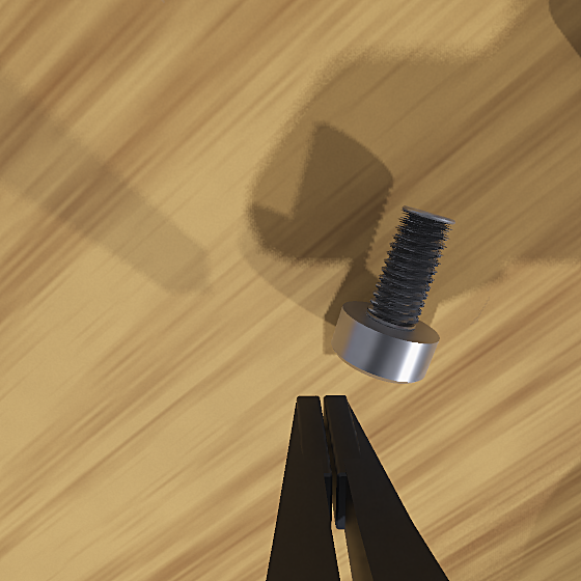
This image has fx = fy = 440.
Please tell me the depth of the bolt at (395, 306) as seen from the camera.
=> 12.8 cm
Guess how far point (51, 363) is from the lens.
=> 15.5 cm
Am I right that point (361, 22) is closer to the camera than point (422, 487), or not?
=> yes
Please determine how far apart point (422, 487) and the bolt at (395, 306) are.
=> 8.5 cm
